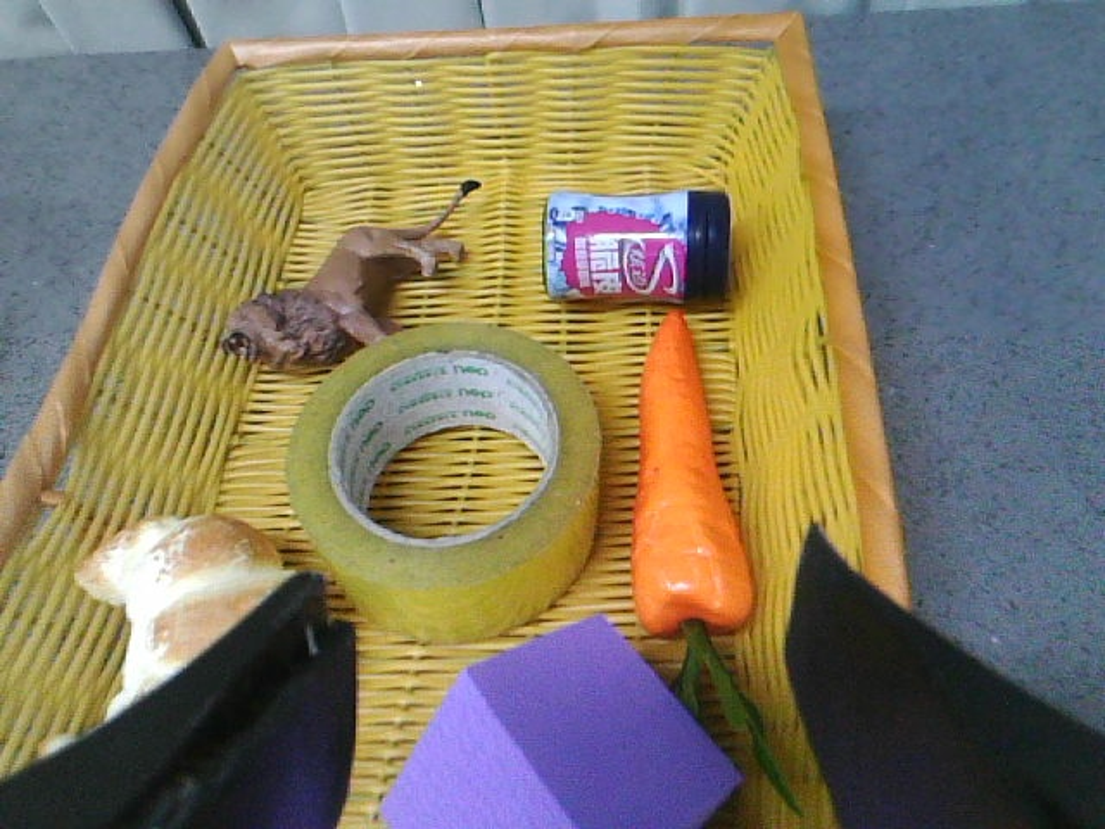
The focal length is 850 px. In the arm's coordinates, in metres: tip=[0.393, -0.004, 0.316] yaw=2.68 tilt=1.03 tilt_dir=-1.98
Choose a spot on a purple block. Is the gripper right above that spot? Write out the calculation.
Purple block: at (561, 733)
Spot straight below the gripper: (612, 813)
Gap right in the picture ≈ -0.011 m
Gap up in the picture ≈ 0.018 m
Picture right, in the arm's axes = (cos(yaw), sin(yaw)) = (cos(2.68), sin(2.68)) = (-0.895, 0.445)
Picture up, in the arm's axes = (-sin(yaw), cos(yaw)) = (-0.445, -0.895)
Move = gap right * picture right + gap up * picture up = -0.011 * (-0.895, 0.445) + 0.018 * (-0.445, -0.895) = (0.002, -0.021) m
Target = tip + move = (0.393, -0.004) + (0.002, -0.021) = (0.395, -0.025) m
Length of the move = sqrt(0.002^2 + (-0.021)^2) = 0.021 m
Lined up (within 0.02 m)? 0.021 >= 0.02, so no
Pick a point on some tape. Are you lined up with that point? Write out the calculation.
Tape: at (451, 588)
Spot straight below the gripper: (612, 813)
Gap right in the picture ≈ -0.048 m
Gap up in the picture ≈ 0.071 m
Picture right, in the arm's axes = (cos(yaw), sin(yaw)) = (cos(2.68), sin(2.68)) = (-0.895, 0.445)
Picture up, in the arm's axes = (-sin(yaw), cos(yaw)) = (-0.445, -0.895)
Move = gap right * picture right + gap up * picture up = -0.048 * (-0.895, 0.445) + 0.071 * (-0.445, -0.895) = (0.011, -0.085) m
Target = tip + move = (0.393, -0.004) + (0.011, -0.085) = (0.404, -0.089) m
Length of the move = sqrt(0.011^2 + (-0.085)^2) = 0.086 m
Lined up (within 0.02 m)? 0.086 >= 0.02, so no
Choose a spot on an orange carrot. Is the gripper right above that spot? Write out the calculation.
Orange carrot: at (693, 570)
Spot straight below the gripper: (612, 813)
Gap right in the picture ≈ 0.029 m
Gap up in the picture ≈ 0.078 m
Picture right, in the arm's axes = (cos(yaw), sin(yaw)) = (cos(2.68), sin(2.68)) = (-0.895, 0.445)
Picture up, in the arm's axes = (-sin(yaw), cos(yaw)) = (-0.445, -0.895)
Move = gap right * picture right + gap up * picture up = 0.029 * (-0.895, 0.445) + 0.078 * (-0.445, -0.895) = (-0.061, -0.057) m
Target = tip + move = (0.393, -0.004) + (-0.061, -0.057) = (0.332, -0.061) m
Length of the move = sqrt((-0.061)^2 + (-0.057)^2) = 0.083 m
Lined up (within 0.02 m)? 0.083 >= 0.02, so no
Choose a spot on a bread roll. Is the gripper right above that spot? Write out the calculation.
Bread roll: at (185, 577)
Spot straight below the gripper: (612, 813)
Gap right in the picture ≈ -0.133 m
Gap up in the picture ≈ 0.079 m
Picture right, in the arm's axes = (cos(yaw), sin(yaw)) = (cos(2.68), sin(2.68)) = (-0.895, 0.445)
Picture up, in the arm's axes = (-sin(yaw), cos(yaw)) = (-0.445, -0.895)
Move = gap right * picture right + gap up * picture up = -0.133 * (-0.895, 0.445) + 0.079 * (-0.445, -0.895) = (0.084, -0.130) m
Target = tip + move = (0.393, -0.004) + (0.084, -0.130) = (0.477, -0.134) m
Length of the move = sqrt(0.084^2 + (-0.130)^2) = 0.155 m
Lined up (within 0.02 m)? 0.155 >= 0.02, so no
